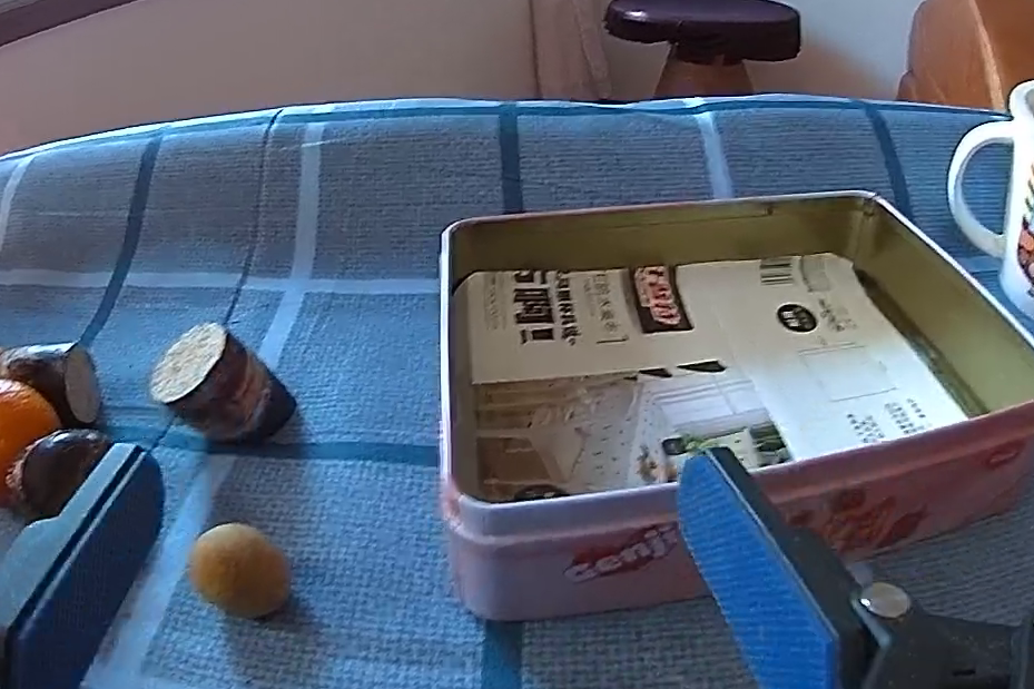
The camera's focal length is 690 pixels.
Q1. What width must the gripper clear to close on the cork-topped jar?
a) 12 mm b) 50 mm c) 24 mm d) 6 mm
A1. b

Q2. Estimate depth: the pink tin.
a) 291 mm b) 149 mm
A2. b

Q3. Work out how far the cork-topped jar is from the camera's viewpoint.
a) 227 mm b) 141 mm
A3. a

